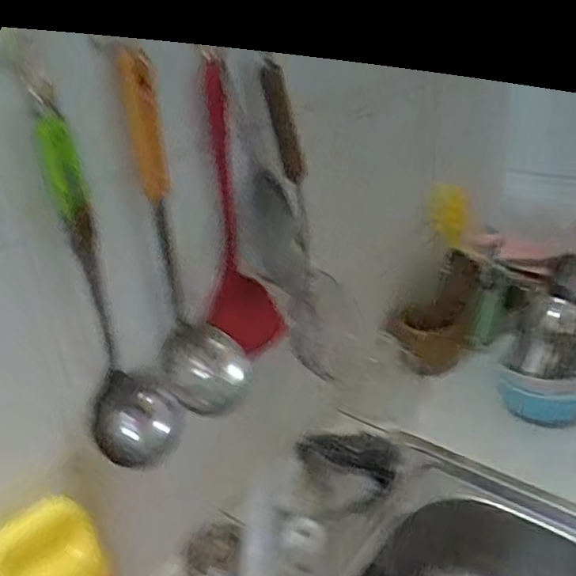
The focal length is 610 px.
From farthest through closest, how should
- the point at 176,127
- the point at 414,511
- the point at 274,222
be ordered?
the point at 414,511 > the point at 274,222 > the point at 176,127

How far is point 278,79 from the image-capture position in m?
0.619

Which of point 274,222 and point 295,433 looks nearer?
point 274,222

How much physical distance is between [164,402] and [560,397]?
51.9 cm

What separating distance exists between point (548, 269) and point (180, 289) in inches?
29.08

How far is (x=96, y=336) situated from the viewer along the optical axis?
0.540 meters

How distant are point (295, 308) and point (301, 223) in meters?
0.102

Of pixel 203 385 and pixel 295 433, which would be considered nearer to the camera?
pixel 203 385

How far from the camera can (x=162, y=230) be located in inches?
22.86

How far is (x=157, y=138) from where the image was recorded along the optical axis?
1.763ft

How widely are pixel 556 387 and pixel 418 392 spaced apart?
178 mm

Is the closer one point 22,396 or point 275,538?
point 22,396

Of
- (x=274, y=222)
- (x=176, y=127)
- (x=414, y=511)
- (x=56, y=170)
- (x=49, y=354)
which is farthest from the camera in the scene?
(x=414, y=511)

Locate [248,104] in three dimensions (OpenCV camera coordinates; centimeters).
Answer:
(-4.0, -18.8, 62.8)

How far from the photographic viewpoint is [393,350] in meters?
0.876

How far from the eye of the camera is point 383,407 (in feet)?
2.833

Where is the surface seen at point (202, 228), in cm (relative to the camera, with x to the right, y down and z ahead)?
(-9.2, -6.4, 65.9)

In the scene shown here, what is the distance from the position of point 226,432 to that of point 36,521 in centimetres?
27.7

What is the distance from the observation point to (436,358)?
3.366 ft

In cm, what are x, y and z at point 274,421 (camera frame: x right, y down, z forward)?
(-1.7, 16.8, 77.2)

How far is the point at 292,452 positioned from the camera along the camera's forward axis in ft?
2.575

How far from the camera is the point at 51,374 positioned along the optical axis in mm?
529

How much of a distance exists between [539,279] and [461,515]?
0.521m
